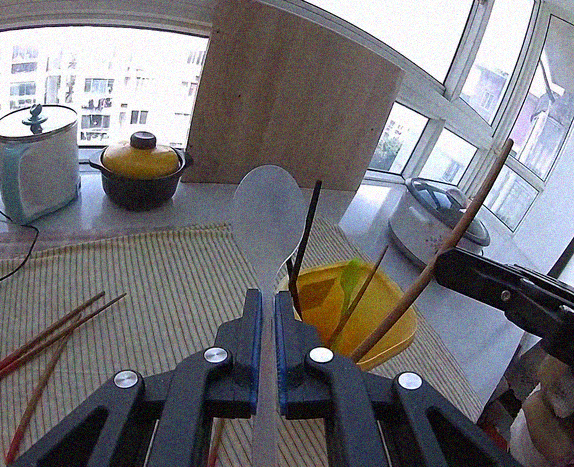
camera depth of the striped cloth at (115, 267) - 35.4 centimeters
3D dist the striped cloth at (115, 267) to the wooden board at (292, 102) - 49.9 centimeters
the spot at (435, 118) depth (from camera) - 101.8 centimeters
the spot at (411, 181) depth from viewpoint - 68.7 centimeters
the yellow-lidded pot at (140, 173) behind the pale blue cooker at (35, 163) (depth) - 13.5 centimeters
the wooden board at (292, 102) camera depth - 60.7 centimeters
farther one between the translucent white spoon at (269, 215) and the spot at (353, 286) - the spot at (353, 286)
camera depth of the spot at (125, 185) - 41.9 centimeters
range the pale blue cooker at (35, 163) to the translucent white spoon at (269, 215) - 40.1 centimeters
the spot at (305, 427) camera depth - 27.9 centimeters
